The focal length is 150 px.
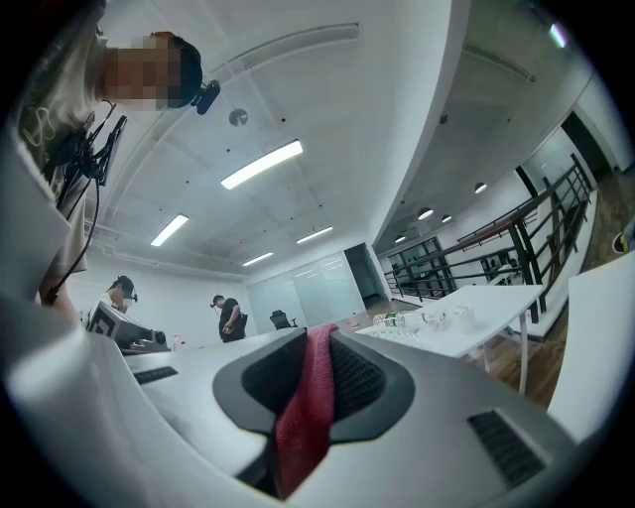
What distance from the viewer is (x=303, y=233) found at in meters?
5.760

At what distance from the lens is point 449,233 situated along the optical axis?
5815 millimetres

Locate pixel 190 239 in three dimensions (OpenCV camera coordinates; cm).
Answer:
(-382.7, -34.2, 369.6)

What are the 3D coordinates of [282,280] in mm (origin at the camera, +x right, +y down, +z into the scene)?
(-1332, 1141, 5628)

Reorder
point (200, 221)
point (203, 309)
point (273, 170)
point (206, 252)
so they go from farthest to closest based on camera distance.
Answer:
point (206, 252)
point (203, 309)
point (200, 221)
point (273, 170)

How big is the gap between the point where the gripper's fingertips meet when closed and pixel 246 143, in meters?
2.906

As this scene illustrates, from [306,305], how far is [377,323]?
15.560 feet

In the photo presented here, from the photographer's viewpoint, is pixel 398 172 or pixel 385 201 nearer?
pixel 398 172

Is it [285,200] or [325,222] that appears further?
[325,222]

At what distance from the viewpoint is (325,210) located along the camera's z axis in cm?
500.8

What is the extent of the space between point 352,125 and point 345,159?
0.839m

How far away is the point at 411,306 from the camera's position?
3012mm

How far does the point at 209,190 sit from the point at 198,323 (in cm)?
385.4

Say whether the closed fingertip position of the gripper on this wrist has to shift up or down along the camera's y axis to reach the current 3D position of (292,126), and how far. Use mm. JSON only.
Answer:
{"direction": "up", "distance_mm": 2118}

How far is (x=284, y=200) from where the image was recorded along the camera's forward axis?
3.821 meters

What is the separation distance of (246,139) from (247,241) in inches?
148.10

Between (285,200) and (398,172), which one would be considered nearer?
(398,172)

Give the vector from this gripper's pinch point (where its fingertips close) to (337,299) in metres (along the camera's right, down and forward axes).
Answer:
(0.741, 1.620, 4.879)

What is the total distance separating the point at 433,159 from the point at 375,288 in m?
4.685

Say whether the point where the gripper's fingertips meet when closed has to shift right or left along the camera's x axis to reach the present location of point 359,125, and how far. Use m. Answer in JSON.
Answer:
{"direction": "right", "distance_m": 0.762}

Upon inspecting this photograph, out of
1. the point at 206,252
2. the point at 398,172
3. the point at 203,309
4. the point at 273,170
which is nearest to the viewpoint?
the point at 398,172

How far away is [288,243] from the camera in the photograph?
582.8 cm

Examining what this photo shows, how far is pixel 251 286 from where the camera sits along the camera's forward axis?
5880 mm

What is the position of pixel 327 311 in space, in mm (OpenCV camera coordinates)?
(392, 2090, 4945)

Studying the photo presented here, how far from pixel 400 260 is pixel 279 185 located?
6.259 meters

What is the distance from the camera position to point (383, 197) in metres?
2.818

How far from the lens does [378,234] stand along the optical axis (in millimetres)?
4260
